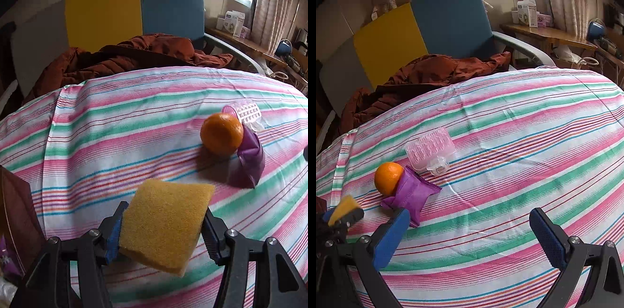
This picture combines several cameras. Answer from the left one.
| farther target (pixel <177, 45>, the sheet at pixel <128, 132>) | pixel <177, 45> |
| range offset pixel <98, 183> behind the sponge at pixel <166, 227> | 0.056 meters |
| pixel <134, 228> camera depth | 0.089 meters |
